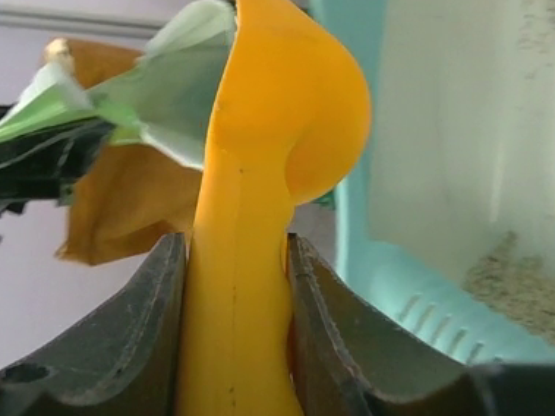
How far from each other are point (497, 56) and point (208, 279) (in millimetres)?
347

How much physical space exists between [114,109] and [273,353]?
0.875 ft

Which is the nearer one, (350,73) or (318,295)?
(318,295)

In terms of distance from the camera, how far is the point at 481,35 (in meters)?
0.41

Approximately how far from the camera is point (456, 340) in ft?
1.05

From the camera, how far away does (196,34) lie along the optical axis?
1.117ft

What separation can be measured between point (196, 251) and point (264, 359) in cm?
3.1

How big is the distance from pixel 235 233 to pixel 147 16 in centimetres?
111.3

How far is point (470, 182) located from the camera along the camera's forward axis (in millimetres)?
425

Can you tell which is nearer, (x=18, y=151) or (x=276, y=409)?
(x=276, y=409)

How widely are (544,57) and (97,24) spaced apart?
943 millimetres

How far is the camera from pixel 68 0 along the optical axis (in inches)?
42.45

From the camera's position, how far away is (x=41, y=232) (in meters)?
1.06

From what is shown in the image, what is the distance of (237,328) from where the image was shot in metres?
0.12

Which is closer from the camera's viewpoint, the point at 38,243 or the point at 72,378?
the point at 72,378

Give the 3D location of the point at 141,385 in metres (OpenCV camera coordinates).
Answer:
(-0.016, 0.021, 0.076)

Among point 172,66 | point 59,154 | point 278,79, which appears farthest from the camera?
point 59,154

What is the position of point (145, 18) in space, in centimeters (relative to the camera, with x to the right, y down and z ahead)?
(-24.8, -35.7, 115.9)

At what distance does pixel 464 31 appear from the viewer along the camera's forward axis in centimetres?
41.0

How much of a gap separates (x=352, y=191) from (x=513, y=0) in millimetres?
167

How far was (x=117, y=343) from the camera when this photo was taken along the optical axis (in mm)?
86

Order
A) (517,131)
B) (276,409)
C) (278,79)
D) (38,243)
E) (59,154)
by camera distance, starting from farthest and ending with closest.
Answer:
(38,243) → (59,154) → (517,131) → (278,79) → (276,409)

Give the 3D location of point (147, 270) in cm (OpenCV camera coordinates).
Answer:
(-2.5, 1.2, 12.0)
